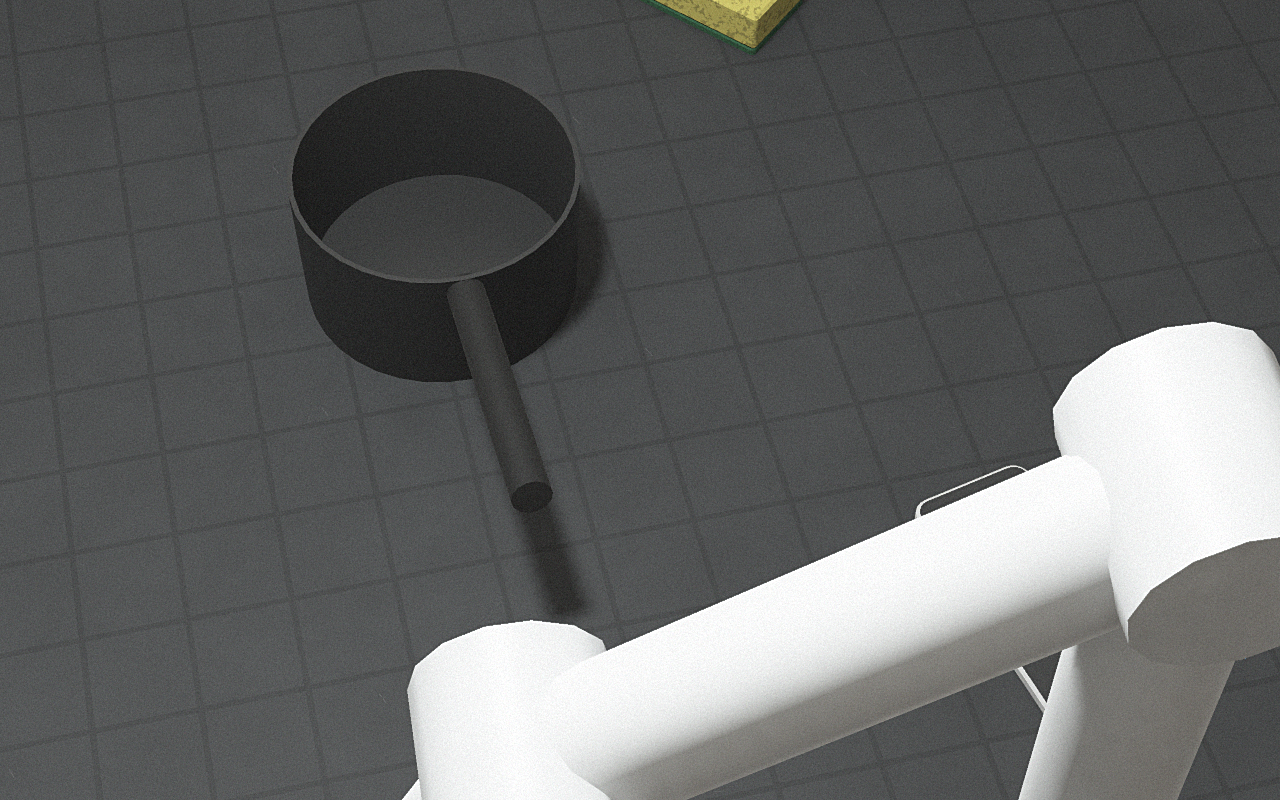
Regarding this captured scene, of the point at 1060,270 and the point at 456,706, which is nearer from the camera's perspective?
the point at 456,706

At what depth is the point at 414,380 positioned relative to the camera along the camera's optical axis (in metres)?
1.332

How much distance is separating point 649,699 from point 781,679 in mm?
37

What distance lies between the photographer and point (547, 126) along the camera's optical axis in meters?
1.347

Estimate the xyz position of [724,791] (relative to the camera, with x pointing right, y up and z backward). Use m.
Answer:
(0.044, -0.204, -1.176)

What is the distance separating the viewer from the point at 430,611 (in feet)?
4.061

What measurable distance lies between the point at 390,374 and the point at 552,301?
10.6 cm

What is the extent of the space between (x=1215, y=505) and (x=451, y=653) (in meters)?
0.213

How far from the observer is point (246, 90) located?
1.472 metres

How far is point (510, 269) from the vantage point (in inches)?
49.86

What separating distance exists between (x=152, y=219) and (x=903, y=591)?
932 mm

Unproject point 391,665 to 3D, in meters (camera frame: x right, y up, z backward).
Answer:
(-0.134, -0.144, -1.217)

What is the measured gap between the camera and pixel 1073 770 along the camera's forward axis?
644 mm

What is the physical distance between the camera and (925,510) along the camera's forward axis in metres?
1.274

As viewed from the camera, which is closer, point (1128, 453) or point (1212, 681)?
point (1128, 453)

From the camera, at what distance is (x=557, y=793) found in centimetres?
58.9

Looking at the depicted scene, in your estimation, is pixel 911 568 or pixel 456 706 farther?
pixel 456 706

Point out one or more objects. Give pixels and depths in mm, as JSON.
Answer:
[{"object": "pot", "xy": [439, 214], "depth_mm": 1405}]
